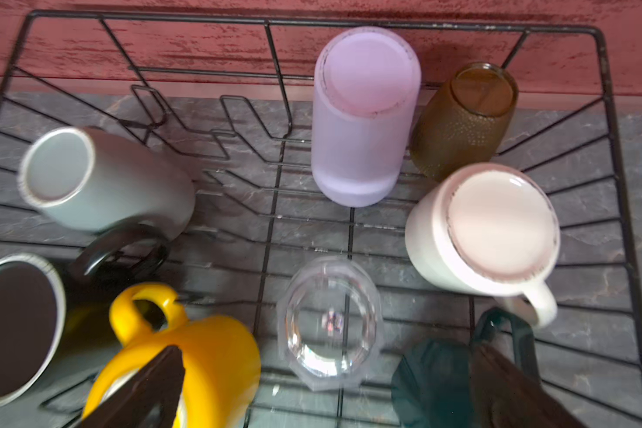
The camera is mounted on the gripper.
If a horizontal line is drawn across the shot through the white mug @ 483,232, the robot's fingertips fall below it.
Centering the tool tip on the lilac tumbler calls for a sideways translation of 2.6 cm right.
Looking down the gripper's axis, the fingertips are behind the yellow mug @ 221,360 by 6.5 cm.
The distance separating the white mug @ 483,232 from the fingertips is 14.0 cm.
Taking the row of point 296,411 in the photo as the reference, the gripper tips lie above it.
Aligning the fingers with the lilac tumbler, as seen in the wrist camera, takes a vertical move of 6.7 cm up.
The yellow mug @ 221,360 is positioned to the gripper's left.
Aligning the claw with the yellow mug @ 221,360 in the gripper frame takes 6.4 cm left and 8.9 cm down.
